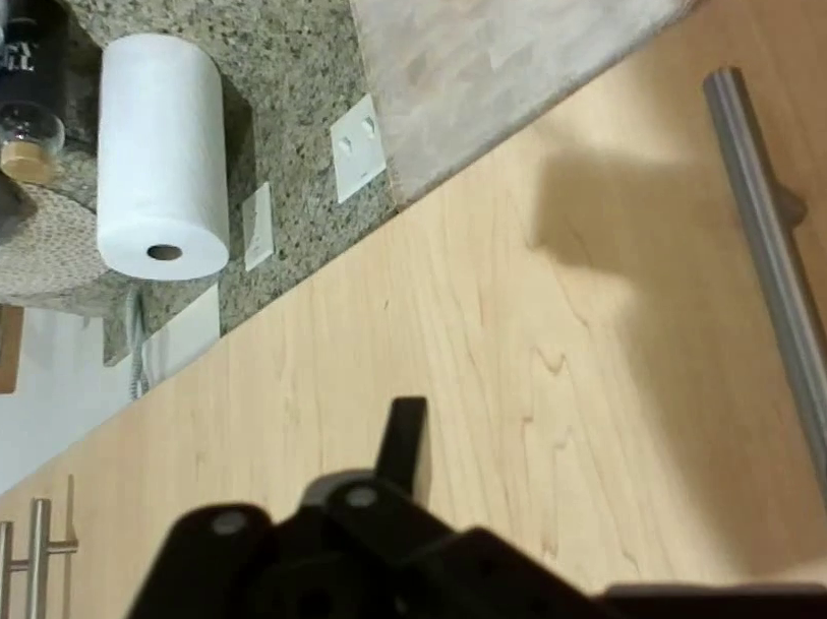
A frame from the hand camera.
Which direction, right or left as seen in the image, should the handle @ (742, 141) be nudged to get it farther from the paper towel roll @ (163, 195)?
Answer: right
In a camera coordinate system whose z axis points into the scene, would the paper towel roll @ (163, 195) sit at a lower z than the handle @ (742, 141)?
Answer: no
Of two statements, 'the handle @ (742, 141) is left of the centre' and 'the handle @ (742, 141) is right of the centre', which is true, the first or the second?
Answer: the second
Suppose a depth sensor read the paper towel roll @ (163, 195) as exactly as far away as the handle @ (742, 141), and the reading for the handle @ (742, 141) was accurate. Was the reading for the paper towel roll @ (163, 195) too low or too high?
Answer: too low
